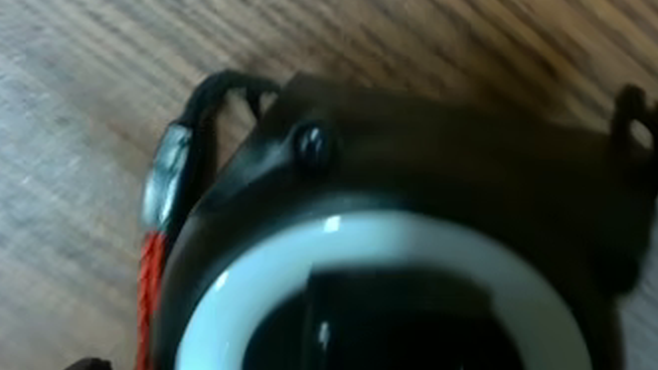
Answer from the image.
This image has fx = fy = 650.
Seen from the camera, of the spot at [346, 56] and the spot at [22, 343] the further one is the spot at [22, 343].
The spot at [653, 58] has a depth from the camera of 8.9 cm.
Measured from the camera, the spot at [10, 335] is 11.7 cm away.
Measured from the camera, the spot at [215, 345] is 7.1 cm away.
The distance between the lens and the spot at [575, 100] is 9.3 cm.
